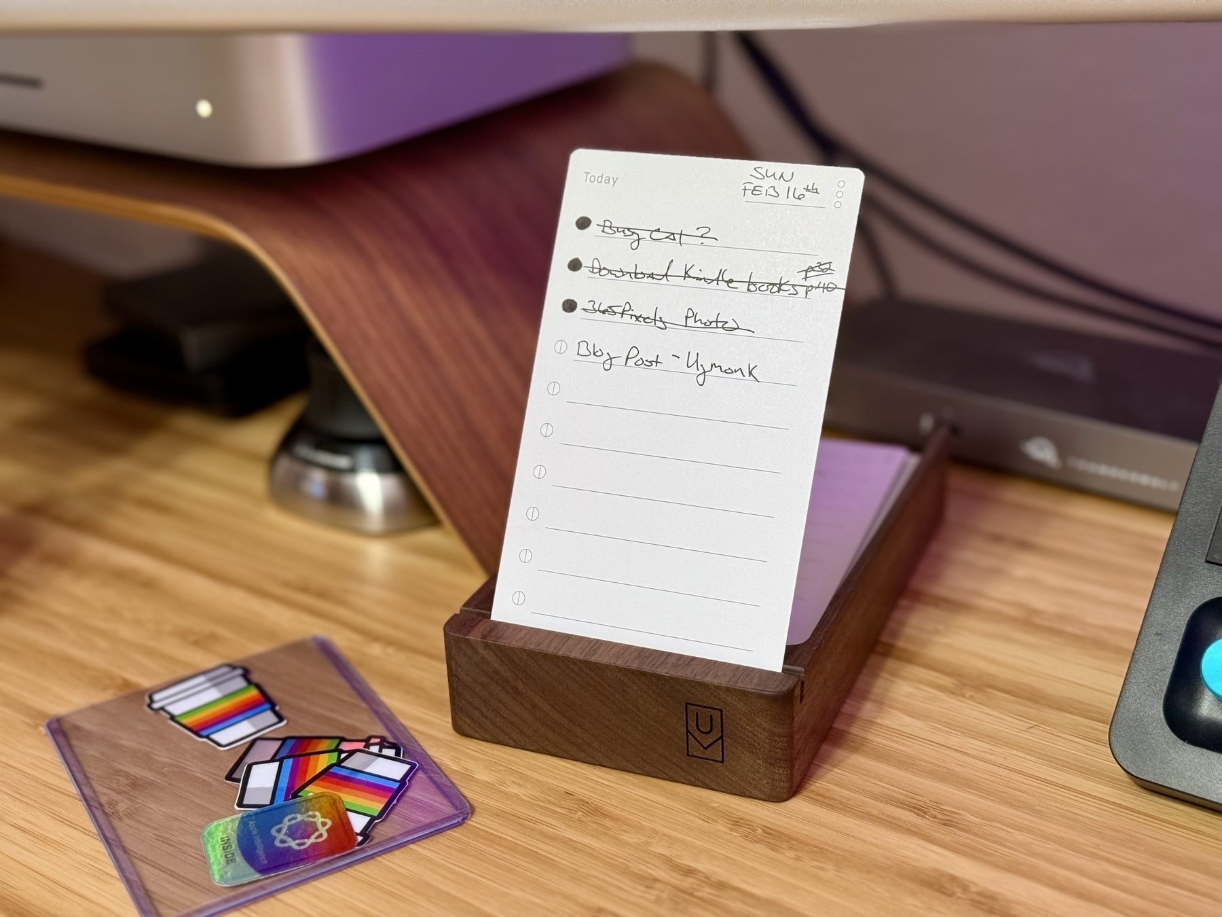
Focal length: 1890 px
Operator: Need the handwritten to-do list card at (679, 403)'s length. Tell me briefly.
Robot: Estimated 122 millimetres.
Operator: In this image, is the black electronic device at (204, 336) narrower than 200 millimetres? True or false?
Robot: true
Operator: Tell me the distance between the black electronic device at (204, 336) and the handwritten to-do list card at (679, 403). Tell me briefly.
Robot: Estimated: 296 millimetres.
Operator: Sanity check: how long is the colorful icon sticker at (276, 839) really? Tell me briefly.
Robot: Somewhere around 36 millimetres.
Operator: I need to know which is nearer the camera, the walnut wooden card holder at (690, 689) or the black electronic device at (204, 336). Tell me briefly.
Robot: That's the walnut wooden card holder.
